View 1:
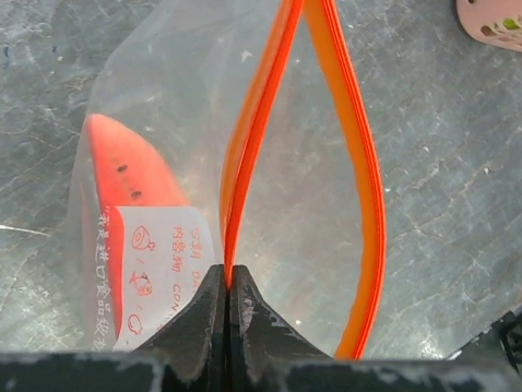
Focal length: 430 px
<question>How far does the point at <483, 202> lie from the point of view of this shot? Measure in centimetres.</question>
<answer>The camera depth at the point at <483, 202> is 45.1cm.</answer>
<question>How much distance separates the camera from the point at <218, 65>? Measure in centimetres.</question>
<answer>Along the camera's viewing axis, the point at <218, 65> is 34.4cm out.</answer>
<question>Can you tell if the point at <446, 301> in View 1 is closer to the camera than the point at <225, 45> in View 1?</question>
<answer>no</answer>
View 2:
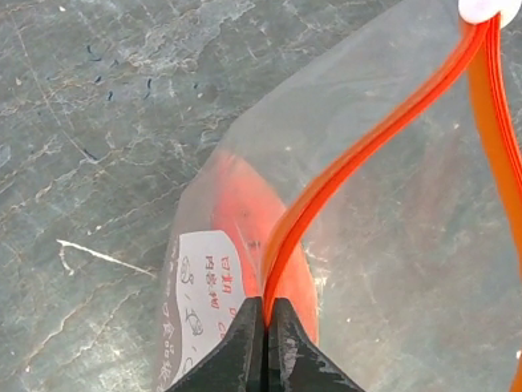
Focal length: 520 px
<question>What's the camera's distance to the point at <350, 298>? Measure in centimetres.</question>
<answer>The depth of the point at <350, 298> is 36.3cm.</answer>
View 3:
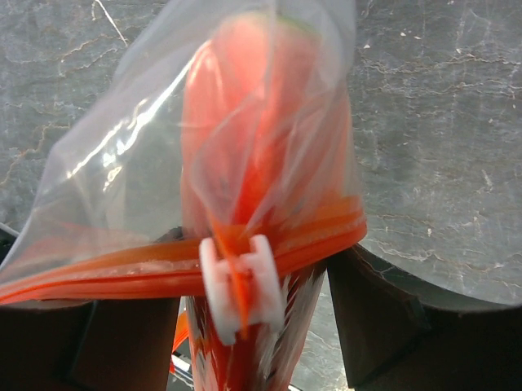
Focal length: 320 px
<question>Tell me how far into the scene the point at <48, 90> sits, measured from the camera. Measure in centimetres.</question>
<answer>Measured from the camera, the point at <48, 90> is 39.2cm away.</answer>
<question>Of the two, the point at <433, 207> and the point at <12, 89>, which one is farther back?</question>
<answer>Of the point at <433, 207> and the point at <12, 89>, the one sitting further away is the point at <12, 89>.</answer>
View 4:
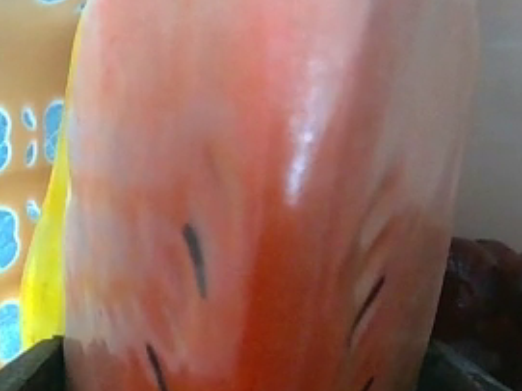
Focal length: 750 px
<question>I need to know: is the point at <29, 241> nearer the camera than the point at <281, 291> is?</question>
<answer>no</answer>
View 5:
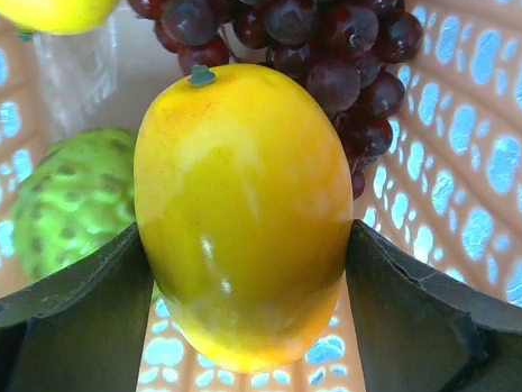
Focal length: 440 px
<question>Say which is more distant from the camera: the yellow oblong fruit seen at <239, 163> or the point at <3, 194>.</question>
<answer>For the yellow oblong fruit seen at <239, 163> versus the point at <3, 194>, the deeper object is the point at <3, 194>.</answer>
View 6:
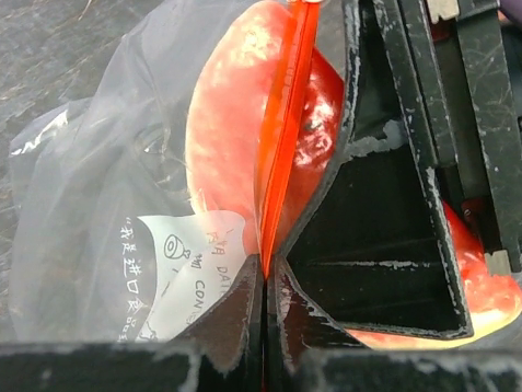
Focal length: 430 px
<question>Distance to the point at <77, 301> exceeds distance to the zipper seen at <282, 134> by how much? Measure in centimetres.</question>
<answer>Relative to the camera, the point at <77, 301> is deeper than the zipper seen at <282, 134> by 18.0cm.</answer>
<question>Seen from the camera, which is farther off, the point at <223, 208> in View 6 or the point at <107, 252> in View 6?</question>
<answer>Comparing how far the point at <223, 208> in View 6 and the point at <107, 252> in View 6 are from the camera, the farther is the point at <107, 252> in View 6.</answer>
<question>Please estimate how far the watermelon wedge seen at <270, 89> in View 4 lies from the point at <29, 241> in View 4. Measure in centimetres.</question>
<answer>The watermelon wedge seen at <270, 89> in View 4 and the point at <29, 241> in View 4 are 10.2cm apart.</answer>
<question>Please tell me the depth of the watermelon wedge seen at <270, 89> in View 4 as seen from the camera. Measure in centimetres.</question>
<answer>Measured from the camera, the watermelon wedge seen at <270, 89> in View 4 is 8.8cm away.</answer>
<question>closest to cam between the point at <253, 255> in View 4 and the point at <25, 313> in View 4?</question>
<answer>Looking at the point at <253, 255> in View 4 and the point at <25, 313> in View 4, what sits nearer the lens is the point at <253, 255> in View 4.</answer>
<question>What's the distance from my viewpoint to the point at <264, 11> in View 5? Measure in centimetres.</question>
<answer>The range from the camera to the point at <264, 11> in View 5 is 13.7cm.</answer>
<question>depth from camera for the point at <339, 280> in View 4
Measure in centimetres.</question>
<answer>The distance from the camera to the point at <339, 280> in View 4 is 9.2cm.</answer>
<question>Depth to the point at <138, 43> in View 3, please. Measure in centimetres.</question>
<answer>The point at <138, 43> in View 3 lies at roughly 32.9cm from the camera.</answer>
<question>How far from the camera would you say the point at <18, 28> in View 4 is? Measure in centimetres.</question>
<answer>The camera depth at the point at <18, 28> in View 4 is 15.1cm.</answer>
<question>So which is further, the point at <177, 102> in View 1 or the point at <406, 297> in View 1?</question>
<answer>Comparing the point at <177, 102> in View 1 with the point at <406, 297> in View 1, the object at greater depth is the point at <406, 297> in View 1.</answer>
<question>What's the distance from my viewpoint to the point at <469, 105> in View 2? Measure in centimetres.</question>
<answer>The point at <469, 105> in View 2 sits 39.0cm from the camera.</answer>
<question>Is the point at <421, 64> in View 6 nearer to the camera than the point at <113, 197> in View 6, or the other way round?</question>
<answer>Of the point at <113, 197> in View 6 and the point at <421, 64> in View 6, nearest the camera position is the point at <421, 64> in View 6.</answer>
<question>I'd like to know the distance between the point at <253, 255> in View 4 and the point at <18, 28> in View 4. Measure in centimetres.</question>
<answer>The point at <253, 255> in View 4 and the point at <18, 28> in View 4 are 8.9cm apart.</answer>
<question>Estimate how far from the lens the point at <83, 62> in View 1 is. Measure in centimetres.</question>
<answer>The camera sees the point at <83, 62> in View 1 at a depth of 30.9cm.</answer>
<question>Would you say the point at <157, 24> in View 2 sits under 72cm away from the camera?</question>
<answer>yes</answer>
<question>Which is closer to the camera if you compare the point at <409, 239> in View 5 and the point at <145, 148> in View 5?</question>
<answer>The nearer to the camera, of the point at <409, 239> in View 5 and the point at <145, 148> in View 5, is the point at <145, 148> in View 5.</answer>
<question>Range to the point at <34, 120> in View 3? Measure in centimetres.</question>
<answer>Seen from the camera, the point at <34, 120> in View 3 lies at a depth of 41.2cm.</answer>
